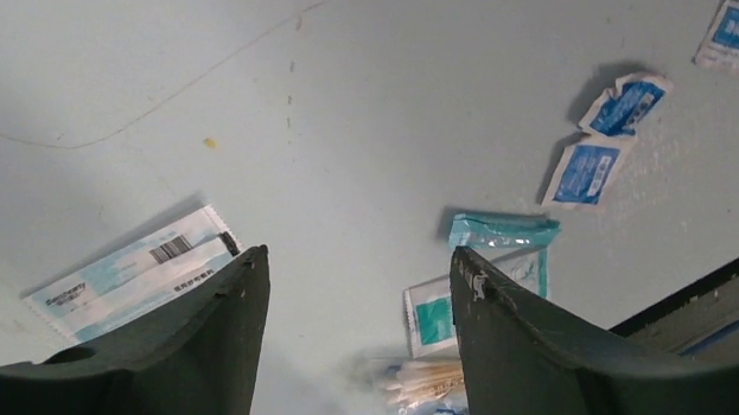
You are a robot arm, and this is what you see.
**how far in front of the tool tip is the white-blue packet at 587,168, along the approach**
5.0 inches

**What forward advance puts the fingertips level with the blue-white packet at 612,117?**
5.4 inches

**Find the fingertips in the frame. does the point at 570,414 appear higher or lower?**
lower

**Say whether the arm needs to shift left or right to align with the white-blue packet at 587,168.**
right

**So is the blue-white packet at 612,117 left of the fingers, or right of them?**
right

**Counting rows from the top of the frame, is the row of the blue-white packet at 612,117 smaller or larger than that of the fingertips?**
smaller

